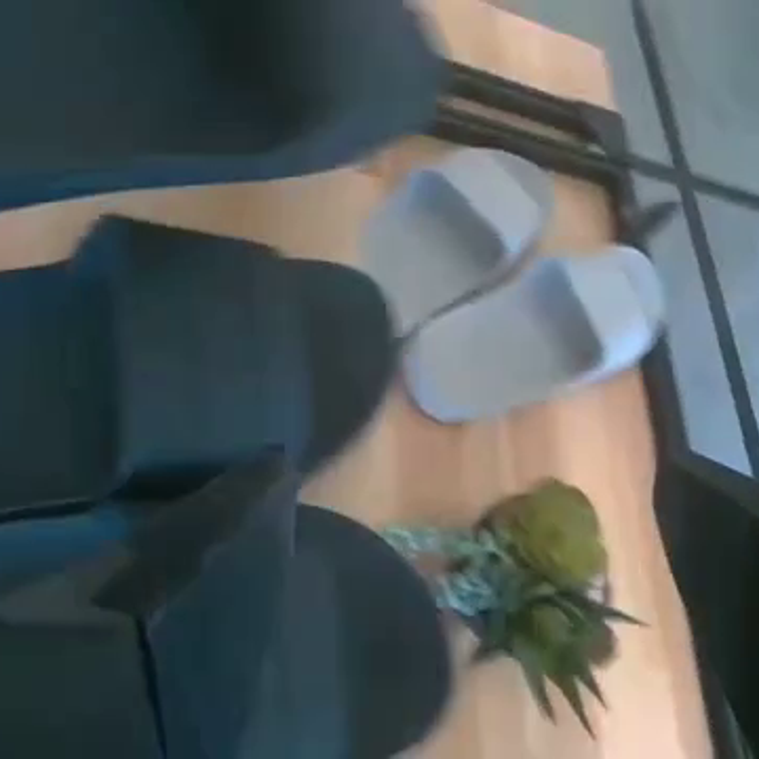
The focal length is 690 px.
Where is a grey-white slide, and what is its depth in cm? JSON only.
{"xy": [555, 329], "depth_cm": 53.9}
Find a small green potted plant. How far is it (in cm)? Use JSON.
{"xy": [521, 582], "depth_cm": 39.2}
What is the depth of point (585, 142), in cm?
67.1
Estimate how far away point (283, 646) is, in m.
0.207
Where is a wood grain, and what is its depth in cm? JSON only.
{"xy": [424, 473], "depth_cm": 48.2}
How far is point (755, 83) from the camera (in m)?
2.736
